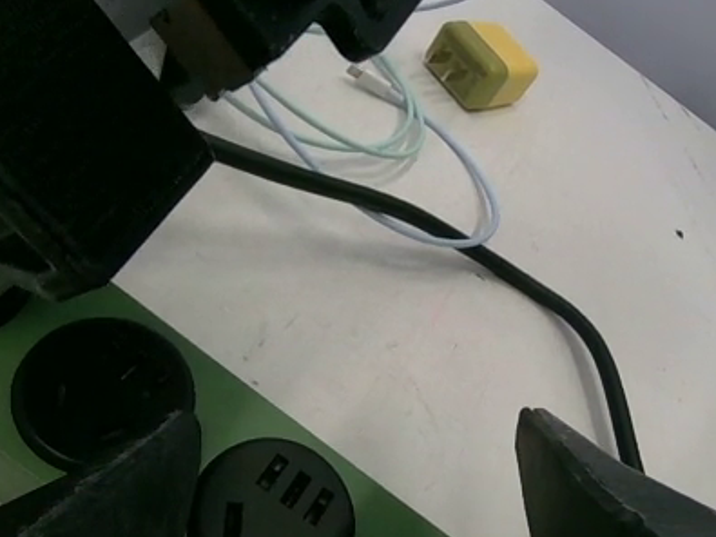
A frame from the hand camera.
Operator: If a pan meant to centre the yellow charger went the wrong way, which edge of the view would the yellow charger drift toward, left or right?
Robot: right
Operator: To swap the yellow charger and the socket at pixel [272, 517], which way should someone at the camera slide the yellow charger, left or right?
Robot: left
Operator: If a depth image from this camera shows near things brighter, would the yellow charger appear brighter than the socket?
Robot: no
